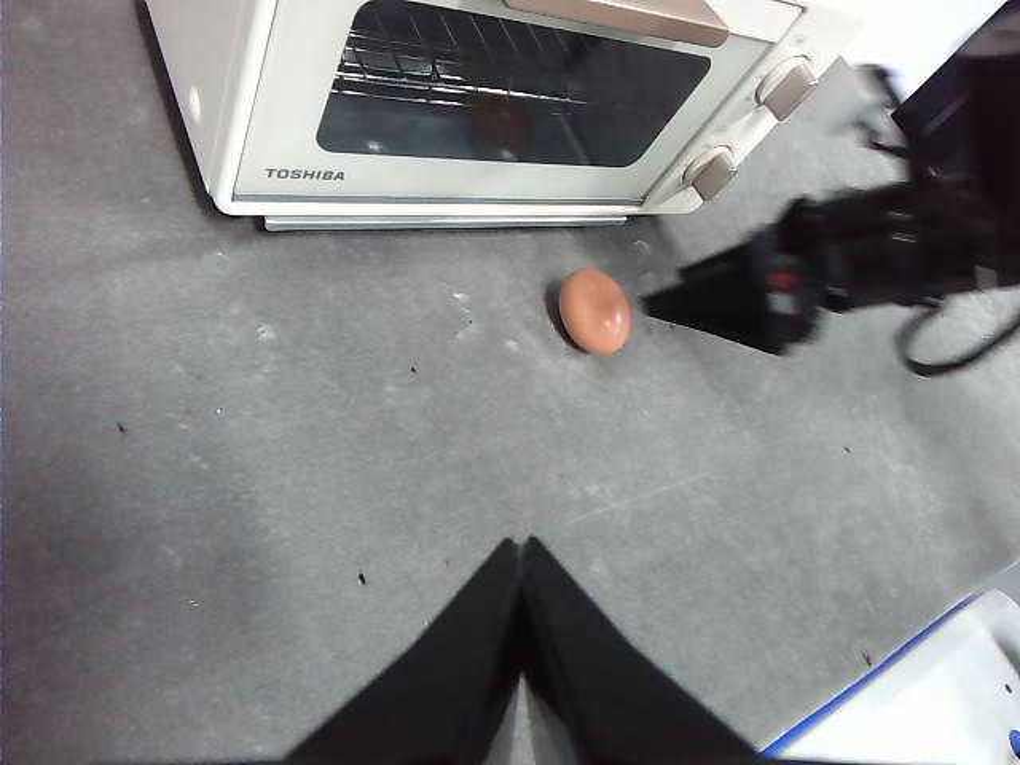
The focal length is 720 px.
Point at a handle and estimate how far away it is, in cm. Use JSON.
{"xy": [698, 24], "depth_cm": 34.9}
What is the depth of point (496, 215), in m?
0.47
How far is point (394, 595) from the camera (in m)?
0.34
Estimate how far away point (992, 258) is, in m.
0.35
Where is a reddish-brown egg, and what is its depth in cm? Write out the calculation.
Location: (593, 302)
Endpoints: (581, 270), (609, 353)
Span in pixels = √((609 − 581)² + (353 − 270)²) = 88 px
Actual span ≈ 5.9 cm
Distance = focal length × actual span ÷ span in pixels = 720 × 5.9 ÷ 88 = 48.3 cm
